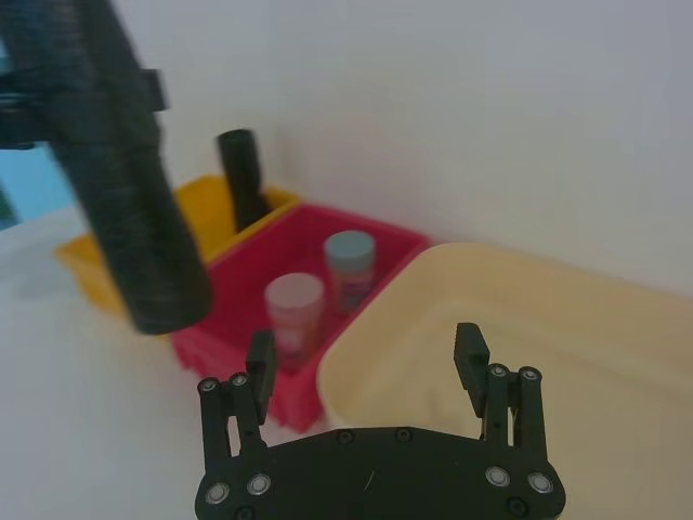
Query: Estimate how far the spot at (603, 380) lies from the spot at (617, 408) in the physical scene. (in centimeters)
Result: approximately 2.7 cm
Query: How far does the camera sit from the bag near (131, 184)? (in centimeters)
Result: approximately 18.9 cm
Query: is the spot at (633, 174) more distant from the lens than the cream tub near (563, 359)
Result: no
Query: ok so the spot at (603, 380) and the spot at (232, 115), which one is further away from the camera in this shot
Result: the spot at (232, 115)
